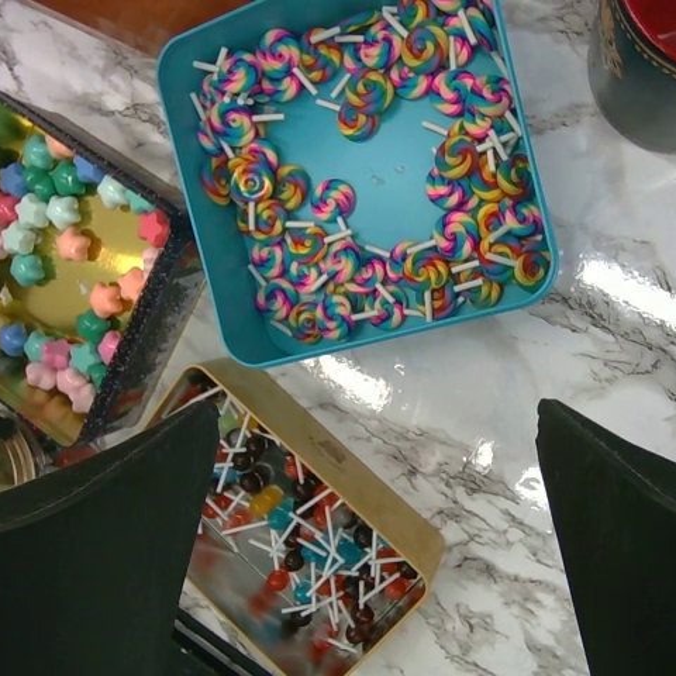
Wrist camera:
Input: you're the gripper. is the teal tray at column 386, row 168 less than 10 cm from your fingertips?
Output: No.
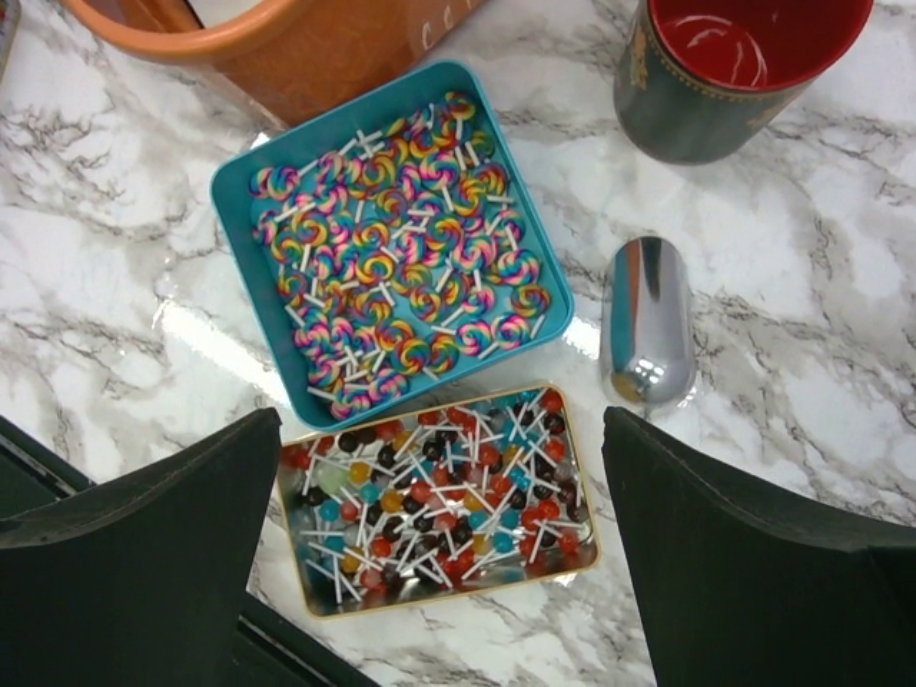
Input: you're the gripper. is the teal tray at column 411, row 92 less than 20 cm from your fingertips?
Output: No.
